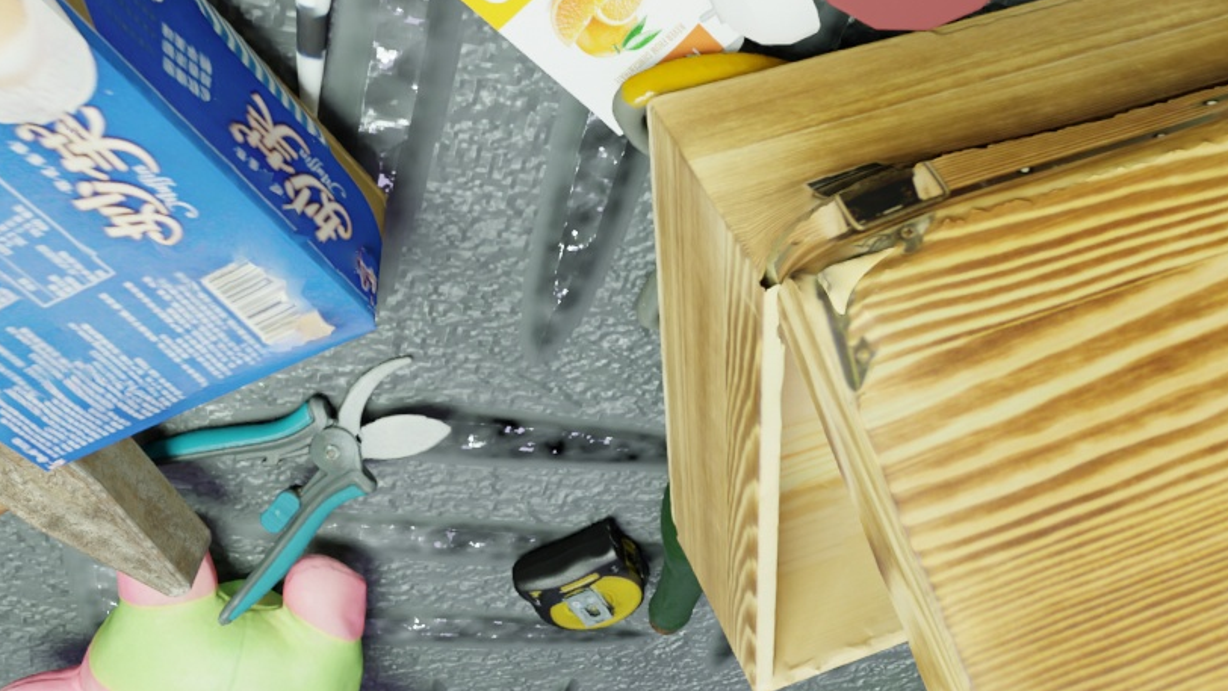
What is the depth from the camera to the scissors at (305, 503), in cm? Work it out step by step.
Edges: (158, 459), (407, 357)
True size parallel to the image plane ≈ 11.7 cm
Apparent size = √((407 - 158)² + (459 - 357)²) = 269 px
Focal length ≈ 1390 px
Depth = focal length × true size / apparent size = 1390 × 11.7 / 269 = 60.5 cm
